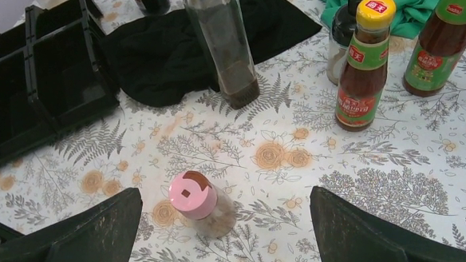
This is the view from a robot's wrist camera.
**To find the pink-lidded shaker in the image after spotting the red-labelled bottle at (448, 30), should I look right or left?**
left

**Would nudging the red-labelled bottle at (448, 30) a little to the left in the camera's view make the gap between the red-labelled bottle at (448, 30) and the gripper smaller or larger?**
smaller

